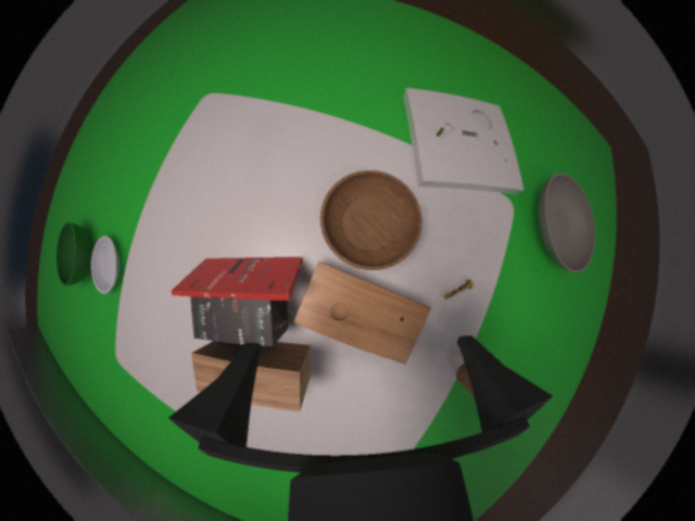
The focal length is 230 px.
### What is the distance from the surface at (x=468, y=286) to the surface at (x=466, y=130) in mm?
Approximately 184 mm.

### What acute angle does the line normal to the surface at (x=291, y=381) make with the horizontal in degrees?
Approximately 90°.

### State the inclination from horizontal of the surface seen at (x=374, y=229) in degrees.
Approximately 0°.

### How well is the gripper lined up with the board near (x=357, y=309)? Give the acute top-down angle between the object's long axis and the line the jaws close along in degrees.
Approximately 23°.

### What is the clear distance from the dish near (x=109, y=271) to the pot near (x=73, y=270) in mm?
Approximately 10 mm.

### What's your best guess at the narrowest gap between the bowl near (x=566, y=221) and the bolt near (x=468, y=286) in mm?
Approximately 117 mm.

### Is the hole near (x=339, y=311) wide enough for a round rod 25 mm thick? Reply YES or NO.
NO.

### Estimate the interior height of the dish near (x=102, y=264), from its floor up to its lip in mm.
Approximately 13 mm.

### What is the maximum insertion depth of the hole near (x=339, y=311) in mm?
Approximately 5 mm.

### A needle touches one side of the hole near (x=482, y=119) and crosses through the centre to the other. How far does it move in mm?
Approximately 33 mm.

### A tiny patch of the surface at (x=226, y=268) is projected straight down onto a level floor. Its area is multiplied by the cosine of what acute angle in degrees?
Approximately 63°.

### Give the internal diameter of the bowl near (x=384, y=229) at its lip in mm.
Approximately 88 mm.

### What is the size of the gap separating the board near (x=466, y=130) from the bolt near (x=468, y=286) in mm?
Approximately 104 mm.

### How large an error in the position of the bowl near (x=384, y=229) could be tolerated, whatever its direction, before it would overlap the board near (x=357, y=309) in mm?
Approximately 10 mm.

